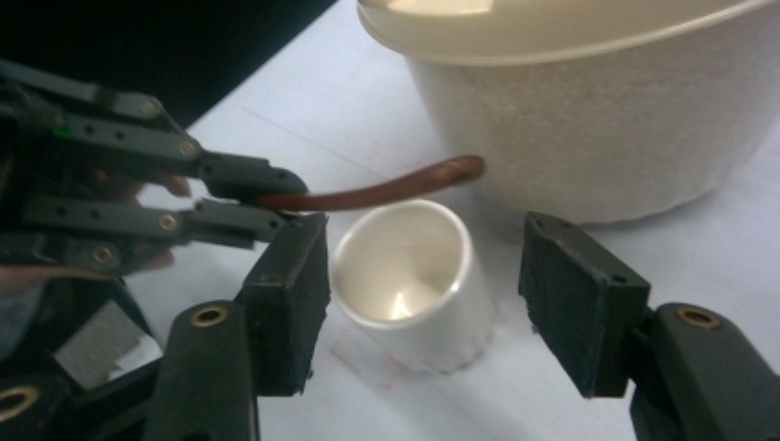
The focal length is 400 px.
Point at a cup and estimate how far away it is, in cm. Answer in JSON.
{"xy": [405, 283], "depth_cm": 22.2}
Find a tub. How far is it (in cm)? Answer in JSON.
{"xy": [596, 118], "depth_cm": 14.4}
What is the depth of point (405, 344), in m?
0.17
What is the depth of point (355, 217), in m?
0.29
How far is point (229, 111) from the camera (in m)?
0.47
